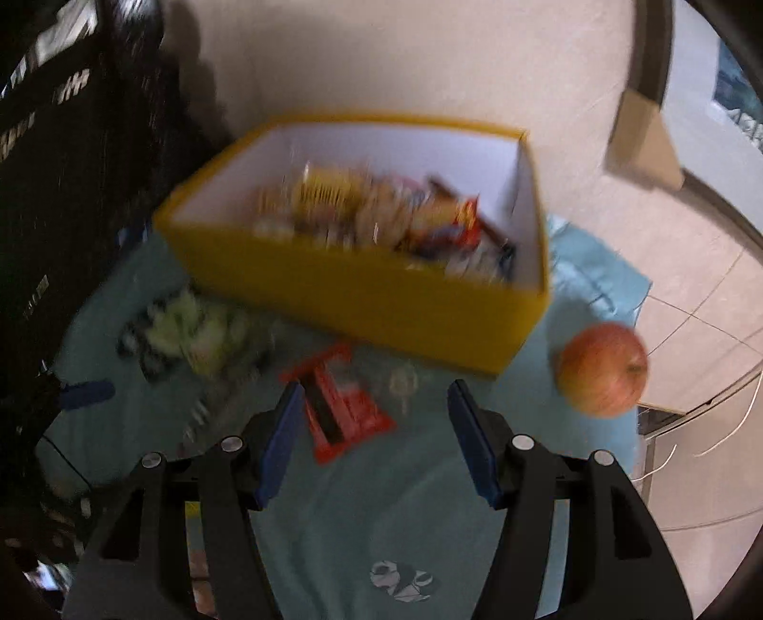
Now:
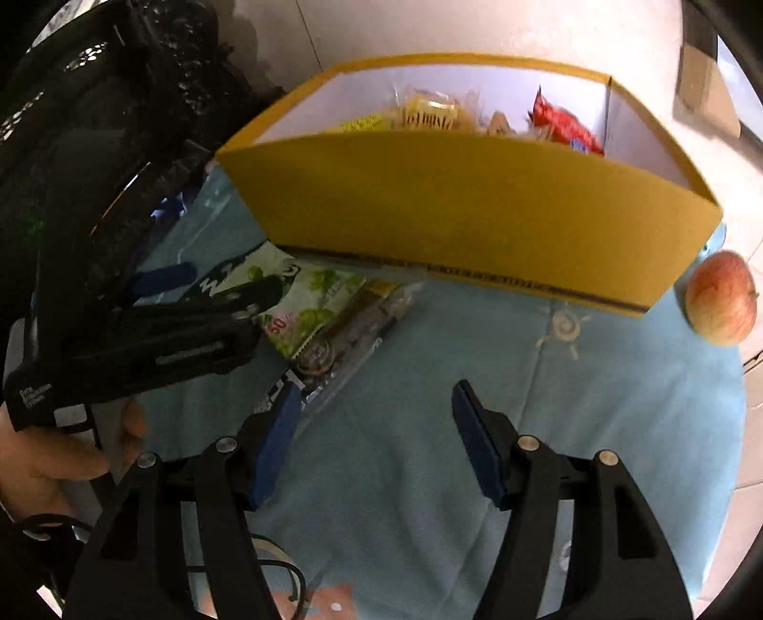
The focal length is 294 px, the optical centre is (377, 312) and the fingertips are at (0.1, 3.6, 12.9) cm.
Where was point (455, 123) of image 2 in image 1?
[346, 198]
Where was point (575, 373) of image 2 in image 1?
[401, 425]
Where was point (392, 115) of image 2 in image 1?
[298, 186]
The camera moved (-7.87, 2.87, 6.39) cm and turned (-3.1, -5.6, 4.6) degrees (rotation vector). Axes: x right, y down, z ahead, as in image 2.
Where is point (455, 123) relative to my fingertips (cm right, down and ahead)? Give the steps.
In image 1: (346, 198)
Lens distortion: too large to triangulate
Depth ≈ 19.3 cm
Right of the camera ≈ 6.1 cm
Down from the camera ≈ -15.0 cm
Offset = (right, down, depth) − fingertips = (6.1, -15.0, 19.3) − (0.1, 3.6, 12.9) = (6.0, -18.6, 6.4) cm
If I closed now, would that point be between the fingertips? no
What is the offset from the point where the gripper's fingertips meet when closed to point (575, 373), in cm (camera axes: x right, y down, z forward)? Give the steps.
In image 1: (401, 425)
Lens distortion: too large to triangulate
Depth ≈ 15.6 cm
Right of the camera ≈ 12.8 cm
Down from the camera ≈ 4.0 cm
Offset = (right, down, depth) − fingertips = (12.8, 4.0, 15.6) − (0.1, 3.6, 12.9) = (12.7, 0.4, 2.7) cm
If I closed now, would that point be between the fingertips? no
